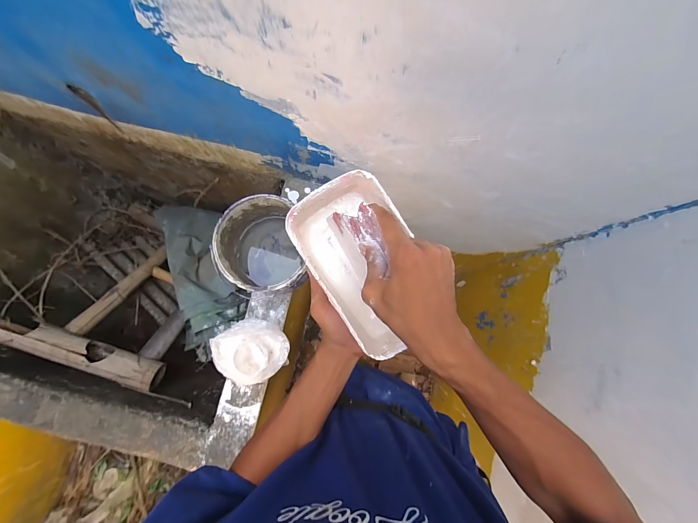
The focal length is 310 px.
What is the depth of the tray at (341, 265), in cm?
35.0
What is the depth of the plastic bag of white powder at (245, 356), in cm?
67.6
